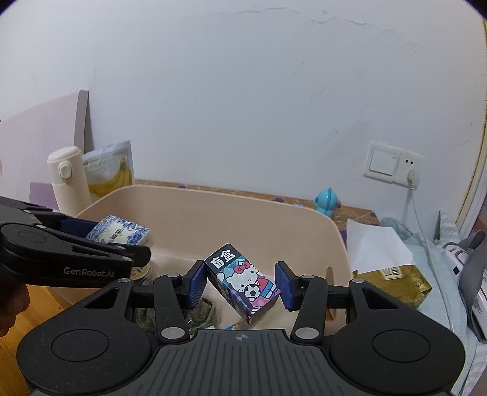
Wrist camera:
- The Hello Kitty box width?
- 2.6 cm
